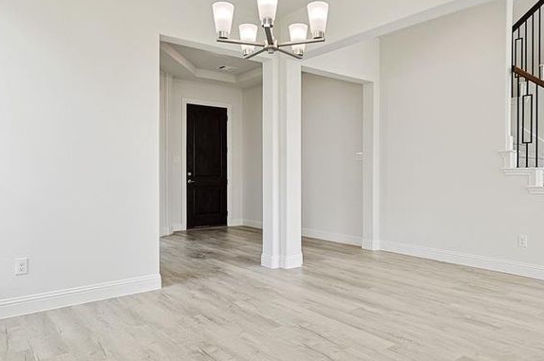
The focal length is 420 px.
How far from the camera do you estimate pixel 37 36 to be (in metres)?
3.29

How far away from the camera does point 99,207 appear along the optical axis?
11.8 feet

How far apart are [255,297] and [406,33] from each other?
415 centimetres

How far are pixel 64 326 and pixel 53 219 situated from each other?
2.87 ft

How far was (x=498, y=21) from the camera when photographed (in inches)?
183

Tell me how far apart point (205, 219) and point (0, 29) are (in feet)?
17.9

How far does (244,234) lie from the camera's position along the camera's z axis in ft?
24.2

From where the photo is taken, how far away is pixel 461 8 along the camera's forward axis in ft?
10.8

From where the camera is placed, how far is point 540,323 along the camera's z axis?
2.99m

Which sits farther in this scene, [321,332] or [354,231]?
[354,231]

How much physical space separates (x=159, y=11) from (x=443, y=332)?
3.61 m

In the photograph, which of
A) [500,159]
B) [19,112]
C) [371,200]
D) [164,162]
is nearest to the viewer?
[19,112]

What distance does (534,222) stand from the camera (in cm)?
435

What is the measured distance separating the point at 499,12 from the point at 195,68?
4869 millimetres

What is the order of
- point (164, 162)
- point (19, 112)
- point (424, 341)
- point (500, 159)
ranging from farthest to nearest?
1. point (164, 162)
2. point (500, 159)
3. point (19, 112)
4. point (424, 341)

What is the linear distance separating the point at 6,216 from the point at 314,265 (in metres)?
3.15

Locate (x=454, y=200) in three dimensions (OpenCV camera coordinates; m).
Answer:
(2.26, 0.25, 5.11)

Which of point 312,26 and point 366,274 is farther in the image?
point 366,274

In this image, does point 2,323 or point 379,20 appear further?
point 379,20

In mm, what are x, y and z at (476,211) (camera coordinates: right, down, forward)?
(2426, 373, 4882)

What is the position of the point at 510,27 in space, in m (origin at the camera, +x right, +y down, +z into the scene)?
(2.64, -1.69, 4.57)

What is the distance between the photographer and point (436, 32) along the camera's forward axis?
5313mm

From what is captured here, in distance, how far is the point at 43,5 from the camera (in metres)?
3.32
